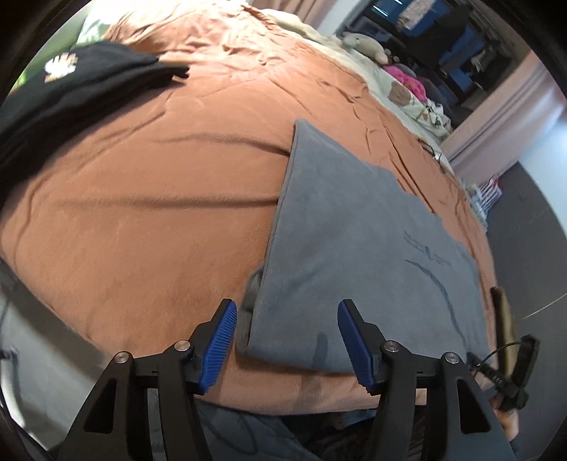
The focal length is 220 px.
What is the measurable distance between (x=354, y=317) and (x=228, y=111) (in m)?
0.304

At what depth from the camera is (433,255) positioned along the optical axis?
329 millimetres

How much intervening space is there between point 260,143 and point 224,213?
0.126 meters

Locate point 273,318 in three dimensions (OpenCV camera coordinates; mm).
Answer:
(-7, 48, 136)

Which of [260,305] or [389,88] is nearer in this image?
[260,305]

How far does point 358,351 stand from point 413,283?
0.226 metres

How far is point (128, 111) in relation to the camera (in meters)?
0.181

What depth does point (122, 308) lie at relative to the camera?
0.110 metres

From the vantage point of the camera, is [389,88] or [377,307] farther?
[389,88]

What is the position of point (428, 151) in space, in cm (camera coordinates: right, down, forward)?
(67.9, -44.4, 79.1)

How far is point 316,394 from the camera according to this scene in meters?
0.135

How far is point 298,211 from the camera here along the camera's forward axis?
0.634 ft

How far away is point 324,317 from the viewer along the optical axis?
0.156 meters

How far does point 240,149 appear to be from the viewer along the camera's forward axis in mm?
231

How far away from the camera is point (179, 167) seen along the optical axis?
7.12 inches

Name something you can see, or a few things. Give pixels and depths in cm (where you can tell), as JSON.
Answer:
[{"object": "orange bedspread", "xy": [142, 212], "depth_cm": 14.4}, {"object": "black folded garment", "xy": [71, 88]}, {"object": "grey folded shirt", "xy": [354, 248], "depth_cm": 21.6}]

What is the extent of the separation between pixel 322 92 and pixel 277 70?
0.455 feet

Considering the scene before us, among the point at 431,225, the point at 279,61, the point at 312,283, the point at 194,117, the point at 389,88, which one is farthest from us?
the point at 389,88
